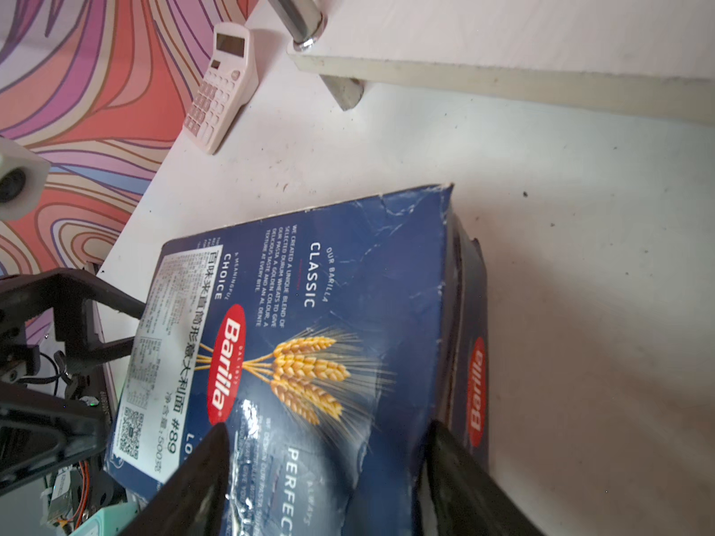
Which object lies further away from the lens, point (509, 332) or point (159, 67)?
point (159, 67)
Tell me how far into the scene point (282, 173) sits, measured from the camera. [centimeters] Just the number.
29.1
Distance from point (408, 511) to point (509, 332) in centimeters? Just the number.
9.8
